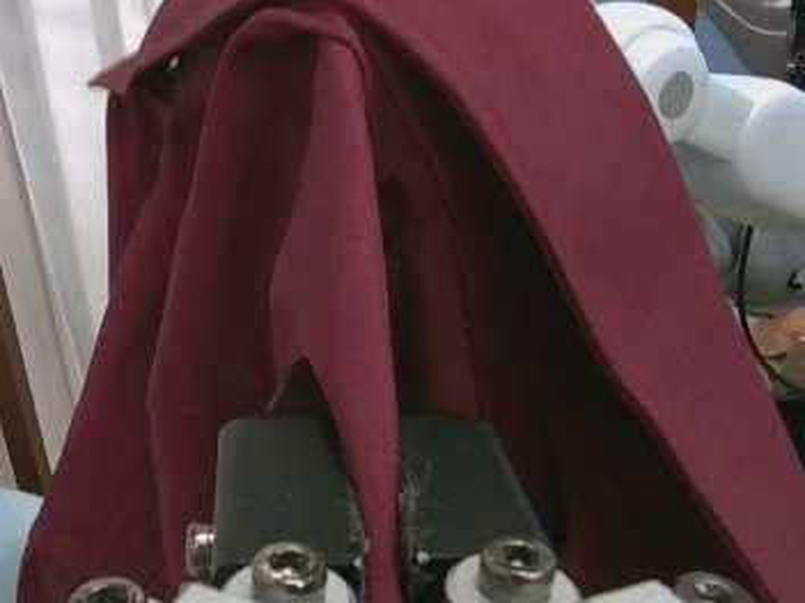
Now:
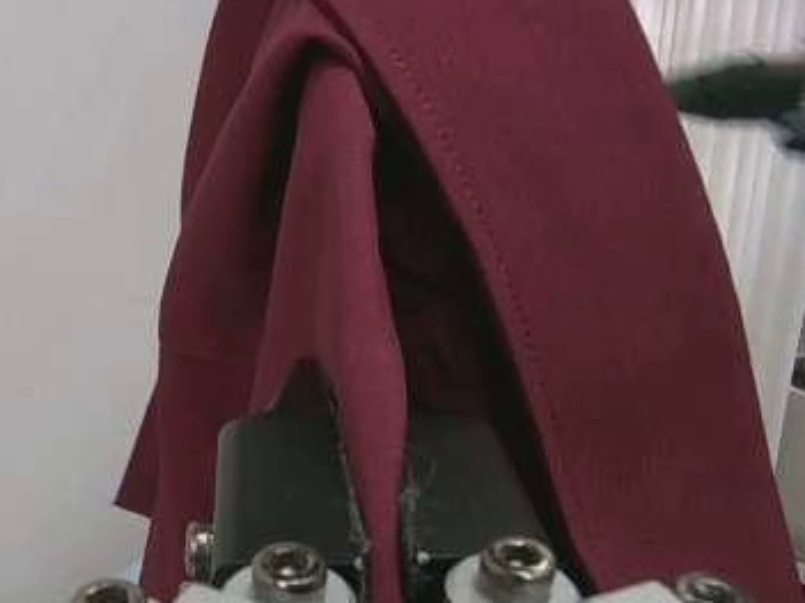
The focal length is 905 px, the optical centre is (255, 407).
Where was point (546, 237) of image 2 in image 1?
[169, 403]
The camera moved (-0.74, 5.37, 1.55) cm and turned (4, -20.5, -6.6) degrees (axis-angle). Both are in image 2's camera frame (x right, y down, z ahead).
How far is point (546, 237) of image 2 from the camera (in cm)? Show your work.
In image 1: (169, 403)
Lens distortion: small
Without the rotation = (169, 403) rotated by (-4, 20.5, 6.6) degrees = (496, 477)
Disparity in y = 477 - 237 = 240 px
Pixels from centre = 477 - 407 = 70 px
Depth = (focal length × move down - pixels from centre × move ahead) / disparity = (905 × 5.37 - 70 × 1.55) / 240 = (4859.85 - 108.5) / 240 = 4751.35 / 240 = 19.8 cm
